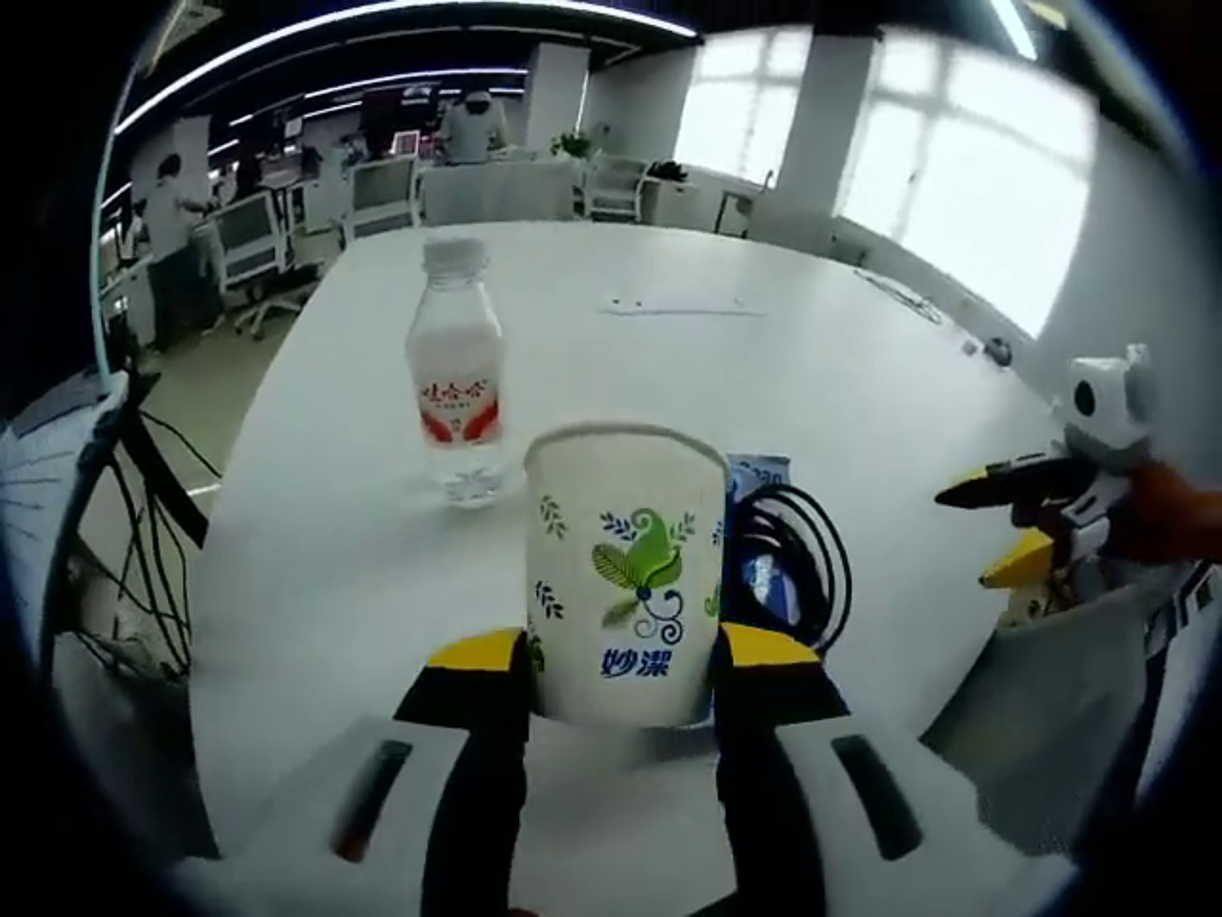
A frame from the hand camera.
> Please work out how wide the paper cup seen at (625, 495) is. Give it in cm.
5.2
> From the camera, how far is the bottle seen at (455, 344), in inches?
7.1
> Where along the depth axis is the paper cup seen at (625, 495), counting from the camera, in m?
0.100
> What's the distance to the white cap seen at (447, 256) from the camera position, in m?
0.156
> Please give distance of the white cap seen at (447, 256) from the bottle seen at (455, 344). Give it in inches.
1.7
